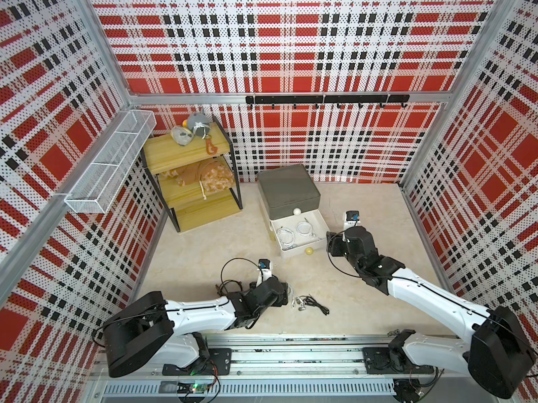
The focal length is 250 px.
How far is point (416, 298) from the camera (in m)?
0.522
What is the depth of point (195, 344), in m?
0.644
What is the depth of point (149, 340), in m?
0.422
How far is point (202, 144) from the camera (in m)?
0.889
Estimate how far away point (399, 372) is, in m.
0.718
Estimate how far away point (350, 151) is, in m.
1.151
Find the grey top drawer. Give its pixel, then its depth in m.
(286, 190), 0.923 m
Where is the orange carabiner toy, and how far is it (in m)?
(211, 149), 0.871 m
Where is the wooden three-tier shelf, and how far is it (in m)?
(197, 178), 0.923 m
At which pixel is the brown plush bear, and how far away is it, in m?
(214, 174), 0.901 m
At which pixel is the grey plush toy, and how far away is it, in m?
(199, 123), 0.876 m
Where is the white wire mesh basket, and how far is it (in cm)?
(95, 193), 69.4 cm
